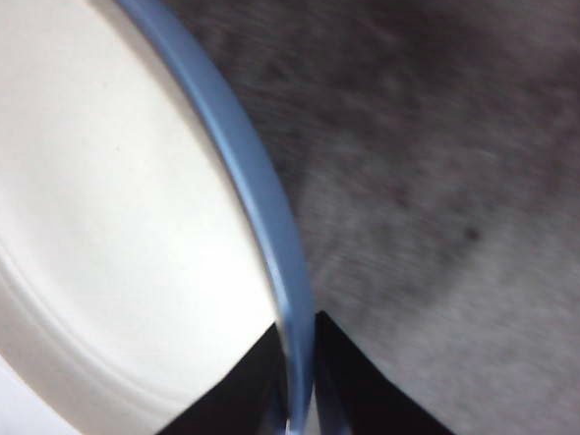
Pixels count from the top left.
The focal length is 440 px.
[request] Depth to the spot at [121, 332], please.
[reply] Approximately 18.9 cm.
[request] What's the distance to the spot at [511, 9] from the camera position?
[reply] Roughly 11.8 cm.
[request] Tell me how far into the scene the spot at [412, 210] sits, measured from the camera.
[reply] About 15.2 cm.
